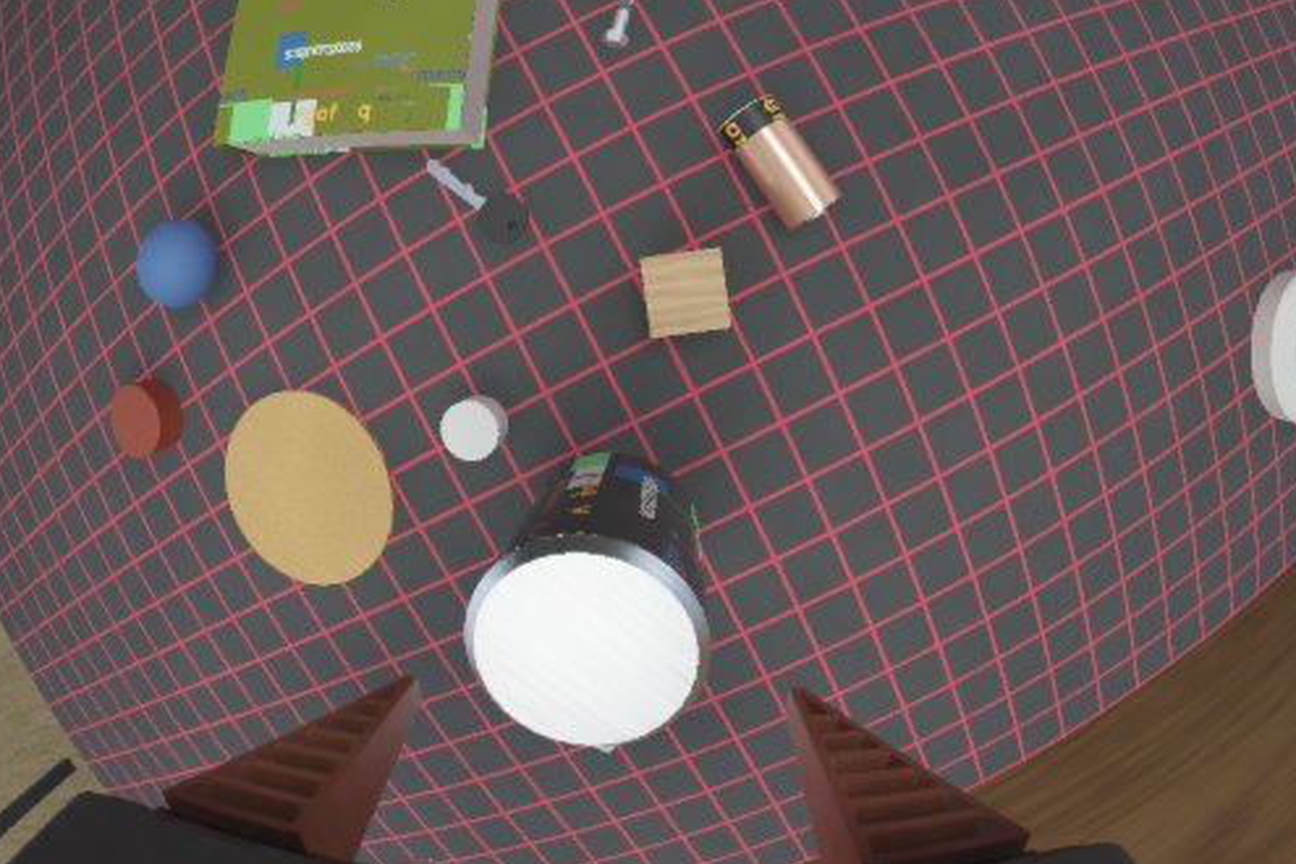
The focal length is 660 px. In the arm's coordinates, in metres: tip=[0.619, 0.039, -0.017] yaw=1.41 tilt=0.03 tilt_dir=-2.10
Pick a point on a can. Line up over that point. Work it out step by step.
Can: at (595, 606)
Going straight down, the gripper lands at: (618, 595)
Offset right in the image ≈ -0.006 m
Offset up in the image ≈ -0.004 m
Image right, in the arm's axes = (cos(yaw), sin(yaw)) = (cos(1.41), sin(1.41)) = (0.160, 0.987)
Image up, in the arm's axes = (-sin(yaw), cos(yaw)) = (-0.987, 0.160)
Move = offset right * image right + offset up * image up = -0.006 * (0.160, 0.987) + (-0.004) * (-0.987, 0.160) = (0.003, -0.007) m
Goal = tip + move = (0.619, 0.039) + (0.003, -0.007) = (0.622, 0.032) m
Length of the move = sqrt(0.003^2 + (-0.007)^2) = 0.008 m
Lined up already (within 0.02 m)? 0.008 < 0.02, so yes
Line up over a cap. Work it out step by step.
Cap: at (475, 428)
Going straight down, the gripper lands at: (618, 595)
Offset right in the image ≈ -0.067 m
Offset up in the image ≈ 0.028 m
Image right, in the arm's axes = (cos(yaw), sin(yaw)) = (cos(1.41), sin(1.41)) = (0.160, 0.987)
Image up, in the arm's axes = (-sin(yaw), cos(yaw)) = (-0.987, 0.160)
Move = offset right * image right + offset up * image up = -0.067 * (0.160, 0.987) + 0.028 * (-0.987, 0.160) = (-0.038, -0.062) m
Goal = tip + move = (0.619, 0.039) + (-0.038, -0.062) = (0.581, -0.023) m
Length of the move = sqrt((-0.038)^2 + (-0.062)^2) = 0.073 m
Lined up already (within 0.02 m)? 0.073 >= 0.02, so no
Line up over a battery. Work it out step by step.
Battery: at (778, 161)
Going straight down, the gripper lands at: (618, 595)
Offset right in the image ≈ 0.055 m
Offset up in the image ≈ 0.135 m
Image right, in the arm's axes = (cos(yaw), sin(yaw)) = (cos(1.41), sin(1.41)) = (0.160, 0.987)
Image up, in the arm's axes = (-sin(yaw), cos(yaw)) = (-0.987, 0.160)
Move = offset right * image right + offset up * image up = 0.055 * (0.160, 0.987) + 0.135 * (-0.987, 0.160) = (-0.124, 0.076) m
Goal = tip + move = (0.619, 0.039) + (-0.124, 0.076) = (0.495, 0.115) m
Length of the move = sqrt((-0.124)^2 + 0.076^2) = 0.145 m
Lined up already (within 0.02 m)? 0.145 >= 0.02, so no
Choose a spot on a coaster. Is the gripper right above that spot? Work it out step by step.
Coaster: at (310, 488)
Going straight down, the gripper lands at: (618, 595)
Offset right in the image ≈ -0.158 m
Offset up in the image ≈ -0.006 m (measured in the arm's xy plane; from this camera angle, the point appears above the landing spot)
Image right, in the arm's axes = (cos(yaw), sin(yaw)) = (cos(1.41), sin(1.41)) = (0.160, 0.987)
Image up, in the arm's axes = (-sin(yaw), cos(yaw)) = (-0.987, 0.160)
Move = offset right * image right + offset up * image up = -0.158 * (0.160, 0.987) + (-0.006) * (-0.987, 0.160) = (-0.019, -0.157) m
Goal = tip + move = (0.619, 0.039) + (-0.019, -0.157) = (0.600, -0.118) m
Length of the move = sqrt((-0.019)^2 + (-0.157)^2) = 0.158 m
Lined up (within 0.02 m)? 0.158 >= 0.02, so no
